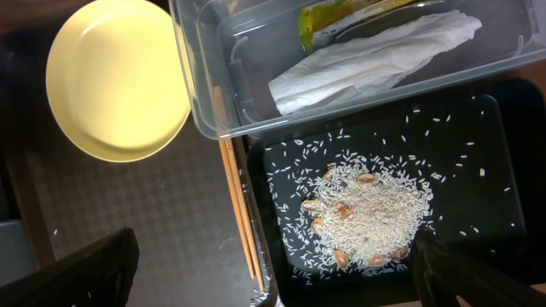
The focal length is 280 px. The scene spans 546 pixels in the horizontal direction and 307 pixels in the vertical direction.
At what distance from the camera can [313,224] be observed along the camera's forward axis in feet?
1.011

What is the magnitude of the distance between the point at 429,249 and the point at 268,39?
271 mm

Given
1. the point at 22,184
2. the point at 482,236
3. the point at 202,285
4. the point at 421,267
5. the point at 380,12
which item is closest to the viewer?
the point at 421,267

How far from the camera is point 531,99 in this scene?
0.243 metres

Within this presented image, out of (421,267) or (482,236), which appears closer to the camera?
(421,267)

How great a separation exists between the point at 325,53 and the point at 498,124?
0.618ft

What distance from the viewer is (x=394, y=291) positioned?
288mm

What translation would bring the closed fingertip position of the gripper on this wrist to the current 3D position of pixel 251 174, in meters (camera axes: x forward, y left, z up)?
(0.201, 0.020, 0.011)

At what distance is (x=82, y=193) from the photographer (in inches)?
13.75

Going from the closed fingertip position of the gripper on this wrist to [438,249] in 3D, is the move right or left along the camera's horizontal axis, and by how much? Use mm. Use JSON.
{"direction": "right", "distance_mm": 49}

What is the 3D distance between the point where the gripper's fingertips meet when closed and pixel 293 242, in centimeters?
23.1

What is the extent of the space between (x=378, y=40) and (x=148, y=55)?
0.256 meters

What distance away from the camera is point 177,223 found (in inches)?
13.11

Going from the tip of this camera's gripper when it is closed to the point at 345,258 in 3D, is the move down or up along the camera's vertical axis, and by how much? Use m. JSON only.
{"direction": "down", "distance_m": 0.083}

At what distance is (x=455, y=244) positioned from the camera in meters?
0.289

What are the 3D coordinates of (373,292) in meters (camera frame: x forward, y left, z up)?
(0.293, -0.110, -0.150)

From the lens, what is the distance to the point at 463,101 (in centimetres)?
27.9

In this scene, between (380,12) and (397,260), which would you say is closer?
(380,12)

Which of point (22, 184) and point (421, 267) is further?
point (22, 184)

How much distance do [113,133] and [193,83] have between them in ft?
0.618

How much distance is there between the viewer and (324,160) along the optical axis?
0.303 meters

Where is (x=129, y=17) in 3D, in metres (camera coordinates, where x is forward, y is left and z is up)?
(0.326, 0.168, 0.160)

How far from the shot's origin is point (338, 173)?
301 millimetres

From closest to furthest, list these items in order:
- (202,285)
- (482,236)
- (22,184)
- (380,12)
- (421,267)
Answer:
(421,267) → (380,12) → (482,236) → (202,285) → (22,184)

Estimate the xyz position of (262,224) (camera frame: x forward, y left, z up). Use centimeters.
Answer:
(29.8, 0.9, -7.8)

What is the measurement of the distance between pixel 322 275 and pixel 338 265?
0.073 ft

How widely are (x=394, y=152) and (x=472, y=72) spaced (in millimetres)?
98
